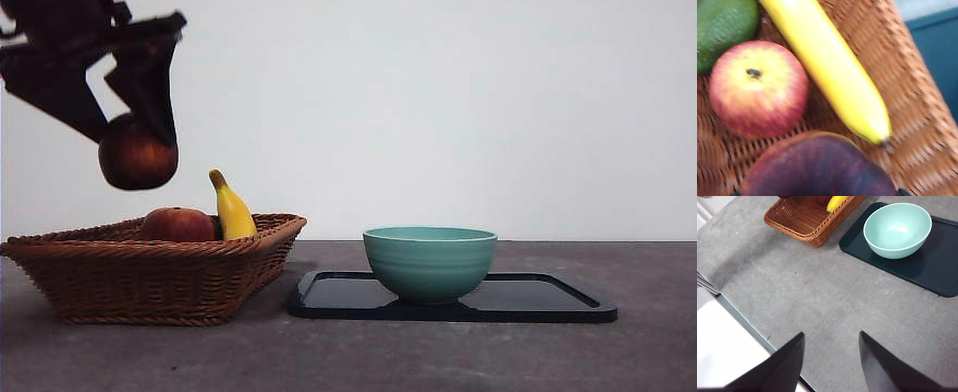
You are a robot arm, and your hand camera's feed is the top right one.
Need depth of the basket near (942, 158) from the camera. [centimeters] approx. 22.2 cm
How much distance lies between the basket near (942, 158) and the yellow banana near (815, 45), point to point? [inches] approx. 4.9 in
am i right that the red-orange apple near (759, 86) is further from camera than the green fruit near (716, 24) no
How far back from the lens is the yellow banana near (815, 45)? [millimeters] approx. 253 mm
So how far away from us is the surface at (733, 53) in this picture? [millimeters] approx. 223 mm
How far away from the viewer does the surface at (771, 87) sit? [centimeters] approx. 21.3 cm
